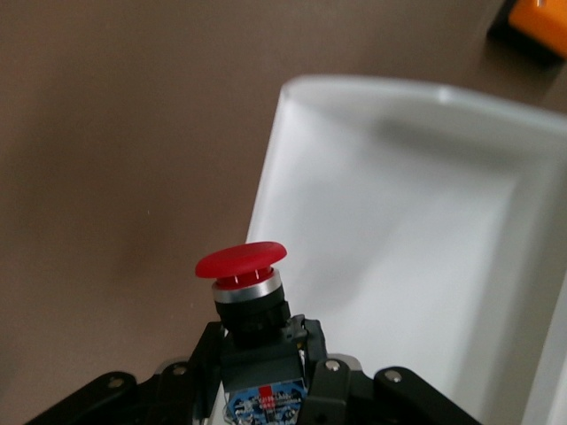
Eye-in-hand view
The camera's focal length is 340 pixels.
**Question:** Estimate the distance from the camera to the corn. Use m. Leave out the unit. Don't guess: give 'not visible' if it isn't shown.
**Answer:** not visible

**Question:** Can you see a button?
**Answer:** Yep.

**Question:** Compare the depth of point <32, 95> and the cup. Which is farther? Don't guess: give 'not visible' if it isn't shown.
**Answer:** not visible

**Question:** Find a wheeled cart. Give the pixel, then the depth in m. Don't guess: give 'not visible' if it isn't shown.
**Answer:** not visible

